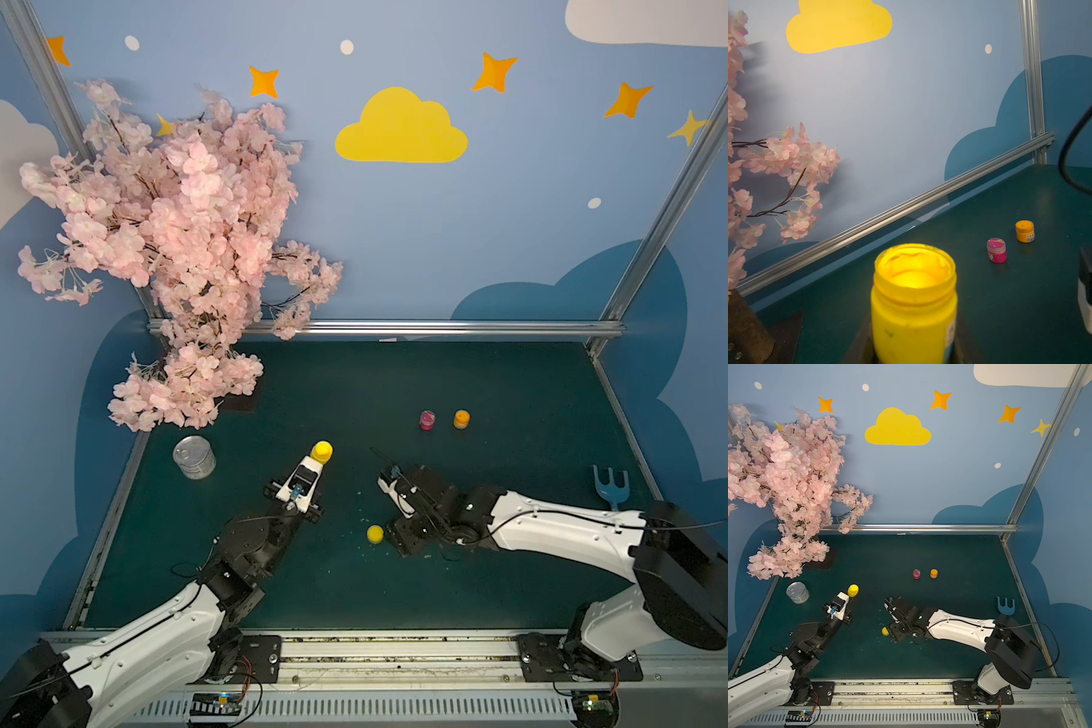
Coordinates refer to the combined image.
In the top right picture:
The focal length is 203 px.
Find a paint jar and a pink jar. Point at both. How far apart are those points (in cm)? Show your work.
Paint jar: pixel (914, 302), depth ≈ 6.0 cm
Pink jar: pixel (996, 250), depth ≈ 38.0 cm
Gap across the image ≈ 17.2 cm
Depth gap = 38.0 - 6.0 = 32.0 cm
Total distance = √(gap across the image² + depth gap²) = √(17.2² + 32.0²) = 36.3 cm
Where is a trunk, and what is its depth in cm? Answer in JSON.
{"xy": [739, 318], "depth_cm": 32.4}
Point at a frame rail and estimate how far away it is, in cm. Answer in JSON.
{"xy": [875, 220], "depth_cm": 56.1}
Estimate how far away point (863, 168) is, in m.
0.562
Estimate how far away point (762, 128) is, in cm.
45.7
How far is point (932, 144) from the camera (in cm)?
61.9
